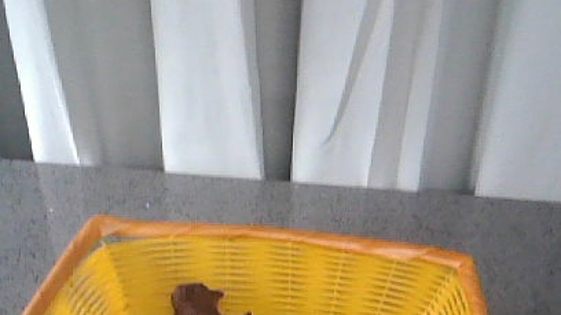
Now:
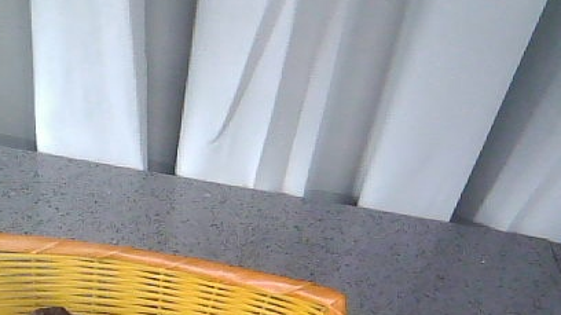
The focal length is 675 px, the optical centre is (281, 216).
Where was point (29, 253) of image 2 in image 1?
[167, 238]
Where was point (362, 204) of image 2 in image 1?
[479, 193]
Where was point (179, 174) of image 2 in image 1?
[295, 179]
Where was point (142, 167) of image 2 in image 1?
[260, 176]
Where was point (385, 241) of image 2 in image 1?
[508, 223]
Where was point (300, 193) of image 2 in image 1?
[414, 187]
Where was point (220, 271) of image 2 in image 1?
[345, 242]
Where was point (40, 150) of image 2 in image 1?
[167, 170]
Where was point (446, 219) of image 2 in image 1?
out of view
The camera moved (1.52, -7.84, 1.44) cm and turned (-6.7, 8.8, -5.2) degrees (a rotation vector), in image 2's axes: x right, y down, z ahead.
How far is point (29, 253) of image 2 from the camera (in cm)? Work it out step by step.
In image 1: (167, 238)
Lens distortion: small
Corrected for the turn = (167, 238) rotated by (6.7, -8.8, 5.2) degrees = (58, 142)
Shift in y = 142 - 253 = -111 px
Pixels from centre = 142 - 216 = -74 px
Depth = (focal length * move down - pixels from centre * move ahead) / shift = (675 * (-7.84) - (-74) * 1.44) / (-111) = (-5292 - (-106.56)) / (-111) = -5185.44 / (-111) = 46.7 cm
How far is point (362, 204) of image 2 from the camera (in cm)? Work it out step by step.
In image 1: (479, 193)
Lens distortion: small
Corrected for the turn = (479, 193) rotated by (6.7, -8.8, 5.2) degrees = (377, 128)
Shift in y = 128 - 204 = -76 px
Pixels from centre = 128 - 216 = -88 px
Depth = (focal length * move down - pixels from centre * move ahead) / shift = (675 * (-7.84) - (-88) * 1.44) / (-76) = (-5292 - (-126.72)) / (-76) = -5165.28 / (-76) = 68.0 cm
